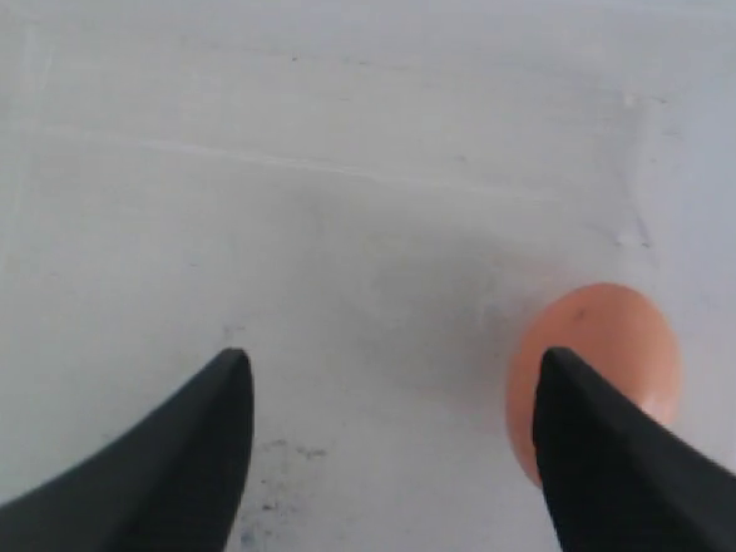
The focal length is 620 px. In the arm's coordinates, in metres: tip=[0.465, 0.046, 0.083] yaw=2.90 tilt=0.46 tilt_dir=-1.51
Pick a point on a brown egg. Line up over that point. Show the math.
Brown egg: at (606, 321)
Going straight down, the gripper lands at: (429, 346)
Gap right in the image ~ 0.048 m
Gap up in the image ~ 0.012 m
Image right, in the arm's axes = (cos(yaw), sin(yaw)) = (cos(2.90), sin(2.90)) = (-0.971, 0.239)
Image up, in the arm's axes = (-sin(yaw), cos(yaw)) = (-0.239, -0.971)
Move = gap right * image right + gap up * image up = 0.048 * (-0.971, 0.239) + 0.012 * (-0.239, -0.971) = (-0.049, 0.000) m
Goal = tip + move = (0.465, 0.046) + (-0.049, 0.000) = (0.416, 0.046) m
Length of the move = sqrt((-0.049)**2 + 0.000**2) = 0.049 m
Lined up before the move (within 0.02 m)? 0.049 >= 0.02, so no
